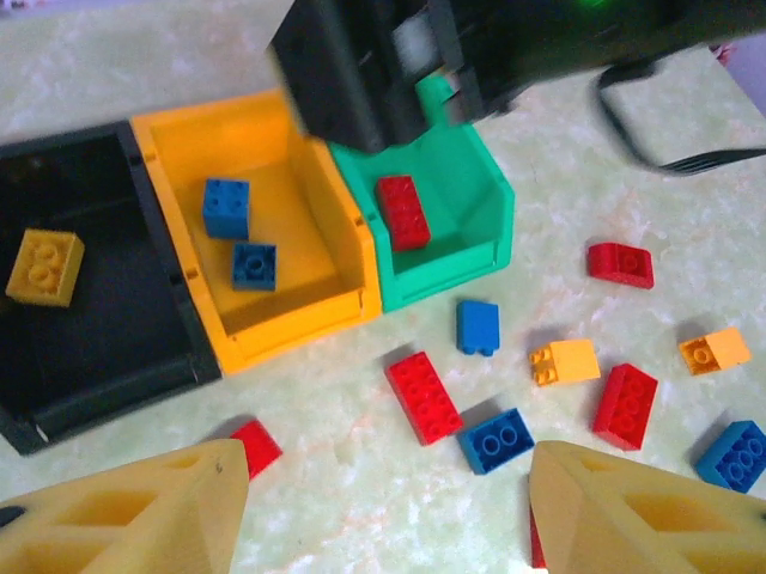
Query: Of the red lego @ (426,403) and the yellow brick @ (46,268), which is farther away from the fingertips on the gripper?
a) the yellow brick
b) the red lego
Result: a
Query: On which side of the orange bin @ (243,138) do the gripper's jaws appear in the photo, left or right?
a) right
b) left
Result: a
Query: Tell me whether the yellow brick @ (46,268) needs to go down or up in the image to reach the orange bin @ (243,138).
a) up
b) down
Result: a
